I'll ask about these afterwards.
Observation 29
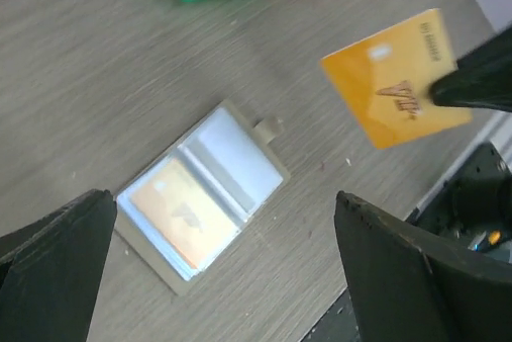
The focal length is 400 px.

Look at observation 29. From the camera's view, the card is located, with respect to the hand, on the right.
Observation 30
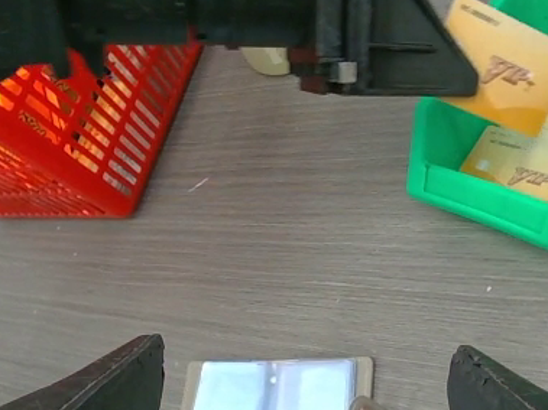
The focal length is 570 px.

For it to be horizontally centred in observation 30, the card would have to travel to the left.
